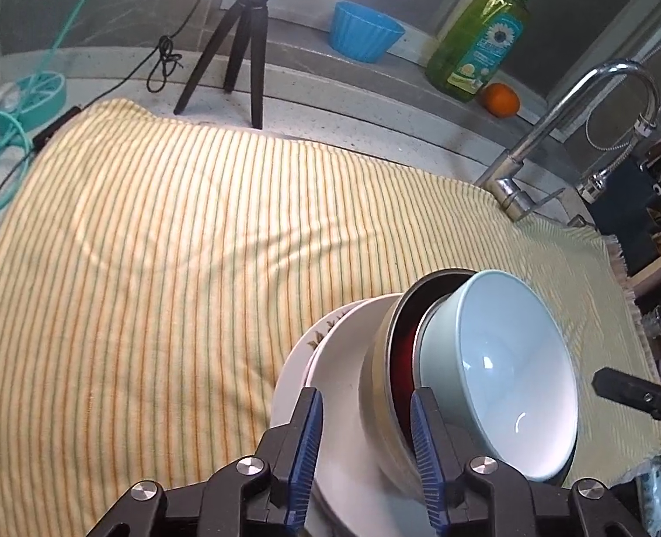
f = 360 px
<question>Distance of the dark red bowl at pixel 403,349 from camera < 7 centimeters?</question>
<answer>no</answer>
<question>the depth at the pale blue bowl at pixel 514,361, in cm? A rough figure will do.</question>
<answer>16 centimeters</answer>
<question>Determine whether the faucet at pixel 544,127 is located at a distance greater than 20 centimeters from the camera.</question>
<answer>yes</answer>
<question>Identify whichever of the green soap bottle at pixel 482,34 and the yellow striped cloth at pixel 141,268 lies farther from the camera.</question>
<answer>the green soap bottle</answer>
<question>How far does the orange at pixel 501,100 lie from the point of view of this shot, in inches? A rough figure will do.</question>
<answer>21 inches</answer>
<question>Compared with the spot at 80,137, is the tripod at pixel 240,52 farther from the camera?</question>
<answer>yes</answer>
